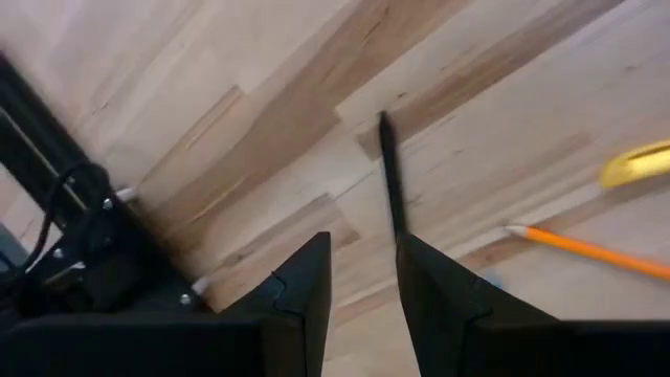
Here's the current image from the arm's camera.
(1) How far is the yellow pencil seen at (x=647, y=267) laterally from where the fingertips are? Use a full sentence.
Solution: The lateral offset of the yellow pencil seen at (x=647, y=267) from the gripper fingertips is 17.5 centimeters to the right.
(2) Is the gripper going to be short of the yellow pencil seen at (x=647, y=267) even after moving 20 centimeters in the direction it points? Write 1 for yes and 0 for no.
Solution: 0
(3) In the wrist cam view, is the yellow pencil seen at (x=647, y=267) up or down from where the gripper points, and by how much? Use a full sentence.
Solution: Viewed through the wrist-mounted camera, the yellow pencil seen at (x=647, y=267) is displaced vertically from the gripper's boresight by 5.6 centimeters down.
